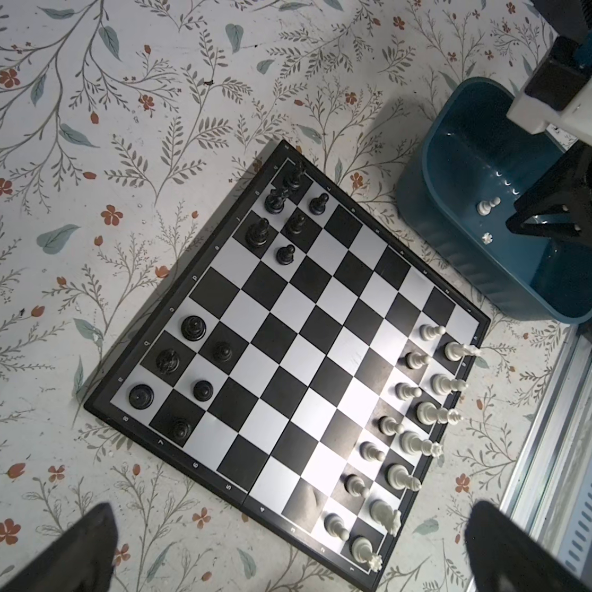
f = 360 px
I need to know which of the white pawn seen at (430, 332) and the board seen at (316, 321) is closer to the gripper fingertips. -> board
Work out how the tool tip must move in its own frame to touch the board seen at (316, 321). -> right 2.7 cm, down 6.2 cm, forward 23.1 cm
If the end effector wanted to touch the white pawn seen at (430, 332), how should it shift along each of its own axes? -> right 14.1 cm, down 8.2 cm, forward 24.6 cm
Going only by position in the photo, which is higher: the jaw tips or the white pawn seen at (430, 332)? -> the white pawn seen at (430, 332)
